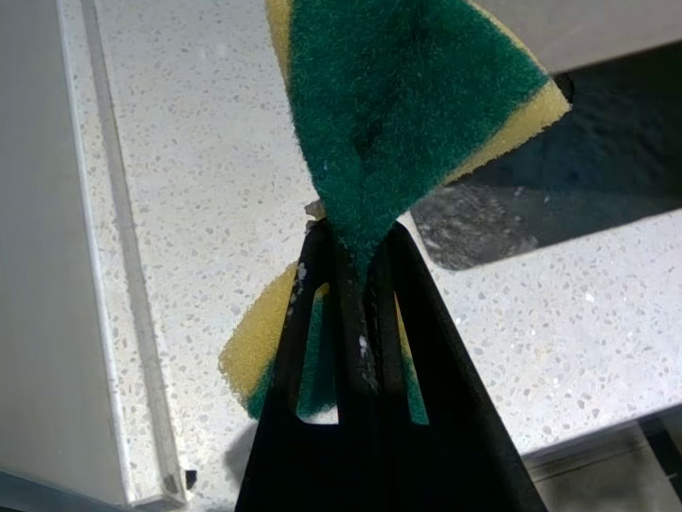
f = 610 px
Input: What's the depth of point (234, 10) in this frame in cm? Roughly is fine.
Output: ~44 centimetres
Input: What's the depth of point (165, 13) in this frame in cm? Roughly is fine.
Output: ~43 centimetres
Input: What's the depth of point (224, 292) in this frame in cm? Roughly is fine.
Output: ~33 centimetres
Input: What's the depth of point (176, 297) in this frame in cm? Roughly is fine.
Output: ~33 centimetres
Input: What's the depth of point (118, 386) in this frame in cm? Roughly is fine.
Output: ~29 centimetres
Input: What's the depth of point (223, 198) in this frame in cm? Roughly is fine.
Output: ~36 centimetres
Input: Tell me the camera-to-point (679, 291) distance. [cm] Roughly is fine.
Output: ~33 centimetres
